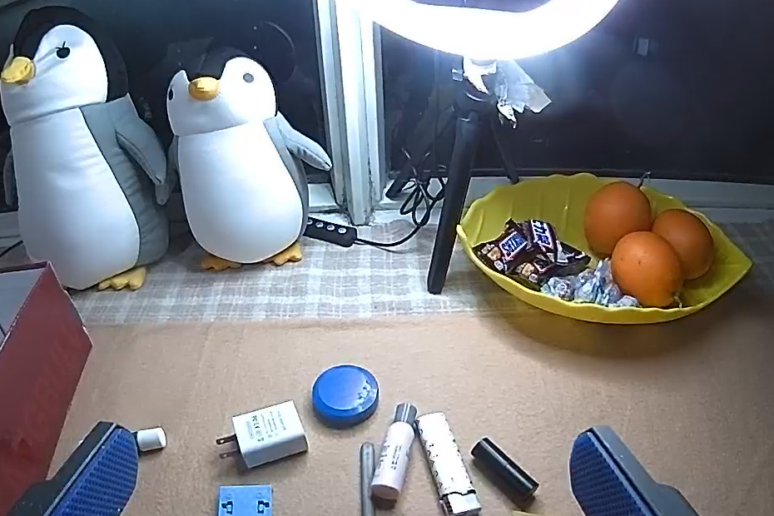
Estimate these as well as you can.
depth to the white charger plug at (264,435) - 347 millimeters.
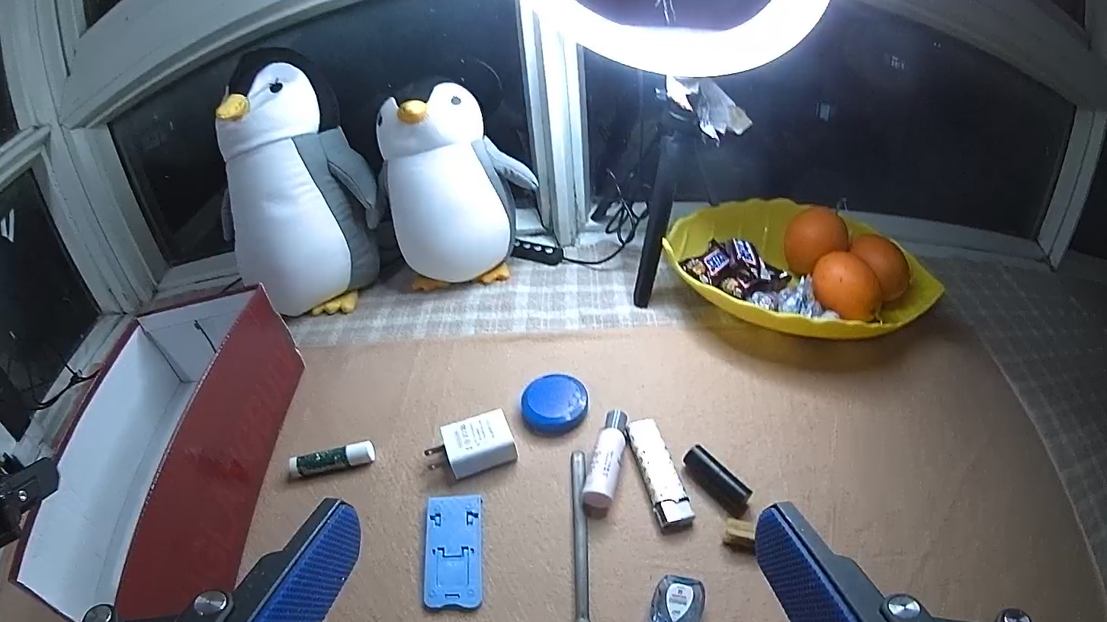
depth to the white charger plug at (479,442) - 321 millimeters.
